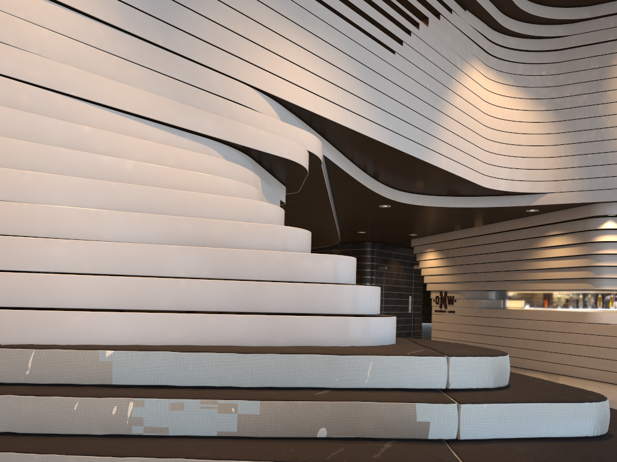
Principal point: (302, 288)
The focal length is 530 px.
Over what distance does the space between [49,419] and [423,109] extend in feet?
18.3

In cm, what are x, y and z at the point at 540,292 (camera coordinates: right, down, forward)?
(441, 8, 985)

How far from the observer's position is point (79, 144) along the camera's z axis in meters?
3.12

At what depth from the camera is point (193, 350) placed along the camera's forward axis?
8.14 ft

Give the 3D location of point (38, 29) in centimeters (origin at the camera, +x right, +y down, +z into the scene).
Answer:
(-152, -149, 305)

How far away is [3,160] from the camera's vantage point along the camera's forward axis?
2800 mm

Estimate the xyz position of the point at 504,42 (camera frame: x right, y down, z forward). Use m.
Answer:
(3.03, -3.68, 7.95)

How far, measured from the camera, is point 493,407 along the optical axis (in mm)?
2364

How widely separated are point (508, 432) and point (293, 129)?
324cm

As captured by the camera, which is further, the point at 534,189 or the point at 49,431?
the point at 534,189

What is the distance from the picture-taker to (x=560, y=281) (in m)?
8.95

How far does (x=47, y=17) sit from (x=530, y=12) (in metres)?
7.06

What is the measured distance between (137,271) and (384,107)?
3.91m

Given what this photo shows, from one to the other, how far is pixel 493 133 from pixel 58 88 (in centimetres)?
650

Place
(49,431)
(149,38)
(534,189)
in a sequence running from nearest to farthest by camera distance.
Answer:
(49,431) < (149,38) < (534,189)

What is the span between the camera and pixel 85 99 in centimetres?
325

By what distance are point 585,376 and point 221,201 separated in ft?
24.8

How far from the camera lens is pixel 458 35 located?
281 inches

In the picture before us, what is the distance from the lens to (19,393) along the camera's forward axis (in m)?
2.26

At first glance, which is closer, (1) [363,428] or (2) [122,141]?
(1) [363,428]

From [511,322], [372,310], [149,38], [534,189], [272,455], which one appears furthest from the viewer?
[511,322]

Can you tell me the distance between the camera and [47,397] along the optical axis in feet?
7.34
